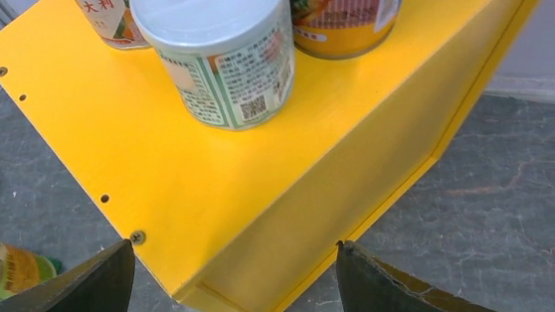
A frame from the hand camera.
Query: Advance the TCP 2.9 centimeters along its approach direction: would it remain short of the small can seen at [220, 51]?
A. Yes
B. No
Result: A.
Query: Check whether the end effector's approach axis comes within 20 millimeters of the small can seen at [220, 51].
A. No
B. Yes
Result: A.
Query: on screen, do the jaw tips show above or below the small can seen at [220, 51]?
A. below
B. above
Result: A.
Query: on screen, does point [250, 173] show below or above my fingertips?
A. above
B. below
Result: A.
